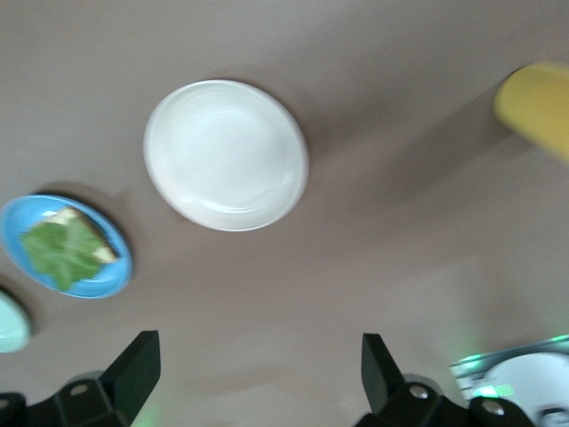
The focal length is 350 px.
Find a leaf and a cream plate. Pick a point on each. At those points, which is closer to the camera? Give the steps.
Leaf: pixel (60, 249), depth: about 52.0 cm
Cream plate: pixel (226, 156), depth: about 44.2 cm
Compare the depths: 44.2 < 52.0
Closer to the camera: cream plate
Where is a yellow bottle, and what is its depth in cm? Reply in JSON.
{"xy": [532, 98], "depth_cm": 31.7}
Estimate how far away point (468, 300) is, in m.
0.54
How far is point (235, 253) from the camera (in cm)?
53.2
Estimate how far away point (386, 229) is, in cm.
48.3
